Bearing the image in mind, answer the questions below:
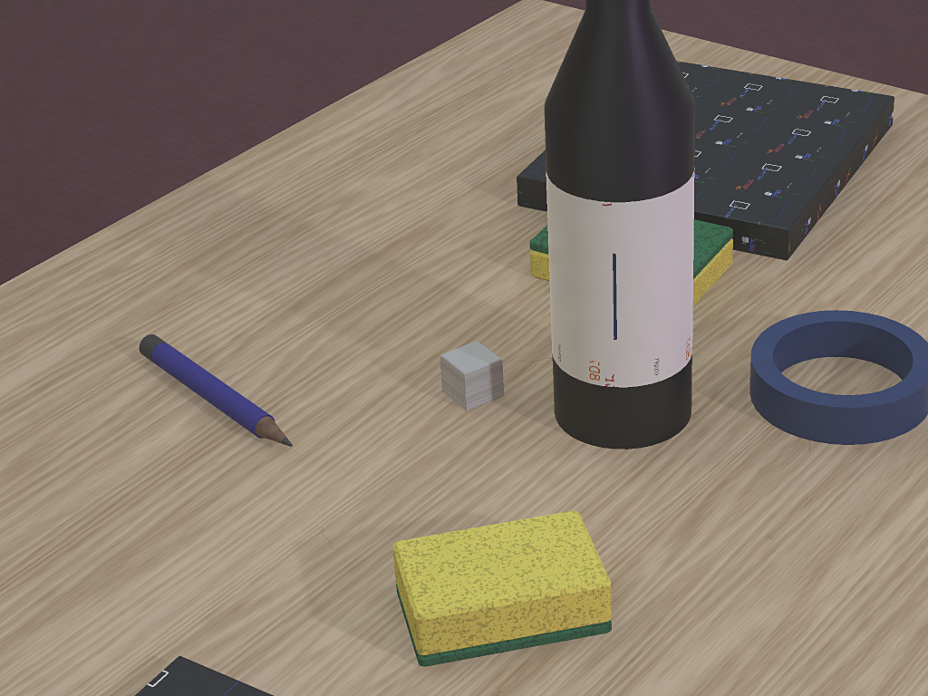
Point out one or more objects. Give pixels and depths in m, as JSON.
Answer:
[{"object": "block", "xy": [471, 375], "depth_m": 1.091}]

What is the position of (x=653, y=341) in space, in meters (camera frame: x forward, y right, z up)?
(1.029, 0.099, 0.004)

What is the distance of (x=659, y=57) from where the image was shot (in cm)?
96.5

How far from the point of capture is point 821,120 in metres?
1.337

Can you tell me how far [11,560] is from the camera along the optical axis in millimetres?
1007

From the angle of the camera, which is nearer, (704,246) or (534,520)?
(534,520)

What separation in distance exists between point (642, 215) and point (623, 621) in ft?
0.665

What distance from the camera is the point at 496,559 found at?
93.7 centimetres

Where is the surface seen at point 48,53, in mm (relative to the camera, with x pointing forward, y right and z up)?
(3551, -748, 531)

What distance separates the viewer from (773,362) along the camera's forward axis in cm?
108.3

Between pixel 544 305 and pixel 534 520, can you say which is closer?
pixel 534 520

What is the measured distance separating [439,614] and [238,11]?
2893 mm

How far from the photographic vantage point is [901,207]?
127.6 centimetres

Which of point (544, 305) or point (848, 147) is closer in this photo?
point (544, 305)

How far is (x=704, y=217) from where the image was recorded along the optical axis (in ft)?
4.060

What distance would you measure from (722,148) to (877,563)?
417 mm

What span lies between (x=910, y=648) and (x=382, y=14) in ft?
9.286

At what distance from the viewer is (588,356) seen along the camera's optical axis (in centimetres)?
103.7
